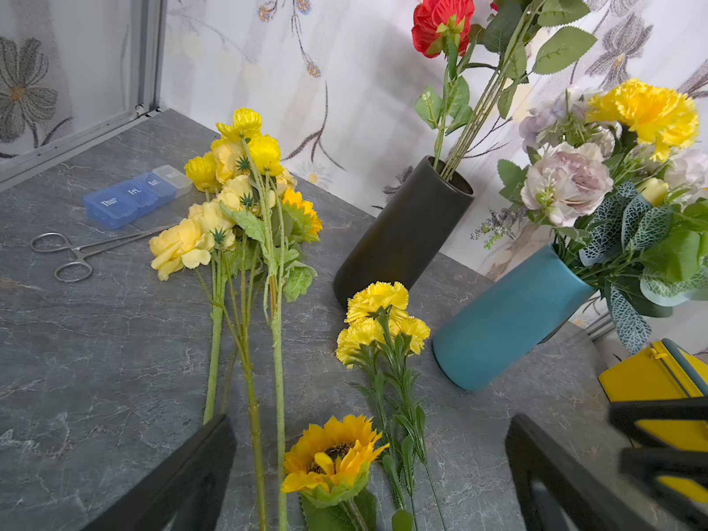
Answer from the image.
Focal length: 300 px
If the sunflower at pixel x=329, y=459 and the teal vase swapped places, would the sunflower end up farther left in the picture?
no
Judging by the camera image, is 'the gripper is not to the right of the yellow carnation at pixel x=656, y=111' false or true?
true
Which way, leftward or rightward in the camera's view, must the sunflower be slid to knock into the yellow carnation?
rightward
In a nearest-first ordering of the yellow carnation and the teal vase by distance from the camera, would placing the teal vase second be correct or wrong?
correct
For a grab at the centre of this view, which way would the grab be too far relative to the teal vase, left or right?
left
